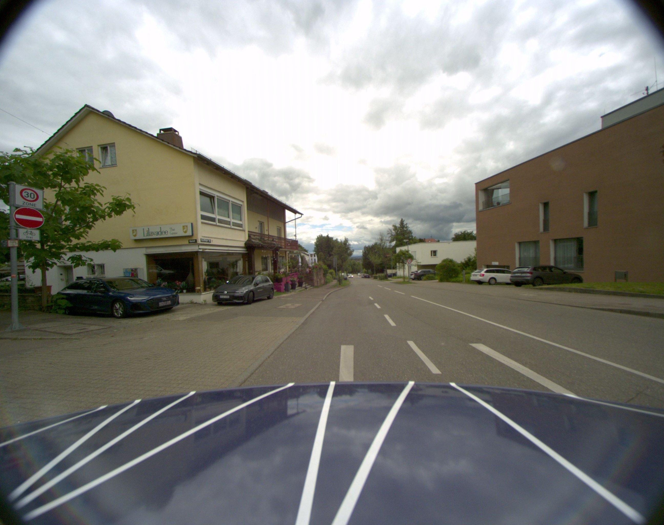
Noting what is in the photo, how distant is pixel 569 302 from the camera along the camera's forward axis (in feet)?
33.2

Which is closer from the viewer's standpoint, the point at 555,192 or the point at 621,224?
the point at 621,224

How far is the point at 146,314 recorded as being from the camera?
820 centimetres

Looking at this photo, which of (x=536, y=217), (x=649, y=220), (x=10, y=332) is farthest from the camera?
(x=536, y=217)

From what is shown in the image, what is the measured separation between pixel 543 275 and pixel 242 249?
20054 millimetres

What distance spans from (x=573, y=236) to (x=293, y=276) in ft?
72.6

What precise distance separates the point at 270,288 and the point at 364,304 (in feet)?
19.0

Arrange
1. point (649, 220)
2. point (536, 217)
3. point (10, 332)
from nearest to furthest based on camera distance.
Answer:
1. point (10, 332)
2. point (649, 220)
3. point (536, 217)

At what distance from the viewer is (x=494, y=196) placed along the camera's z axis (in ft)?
86.7

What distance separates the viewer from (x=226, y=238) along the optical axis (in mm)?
13452

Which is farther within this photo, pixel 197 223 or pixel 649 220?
pixel 649 220

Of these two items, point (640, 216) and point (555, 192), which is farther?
point (555, 192)

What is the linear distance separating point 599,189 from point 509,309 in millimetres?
15275

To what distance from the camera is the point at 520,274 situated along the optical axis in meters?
16.1

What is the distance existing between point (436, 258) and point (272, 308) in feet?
151

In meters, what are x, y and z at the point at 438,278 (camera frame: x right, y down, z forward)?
(15.51, 1.90, 34.46)

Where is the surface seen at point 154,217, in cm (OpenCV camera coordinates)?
(-884, -236, 1152)

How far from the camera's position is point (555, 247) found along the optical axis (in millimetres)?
19515

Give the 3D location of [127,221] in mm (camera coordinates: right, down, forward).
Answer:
(-10417, -2222, 11779)

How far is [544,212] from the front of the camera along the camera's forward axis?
2018 centimetres

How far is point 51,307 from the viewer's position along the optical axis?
842cm

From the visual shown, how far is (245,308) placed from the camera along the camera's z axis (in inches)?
424

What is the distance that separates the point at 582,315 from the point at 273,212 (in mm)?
21815
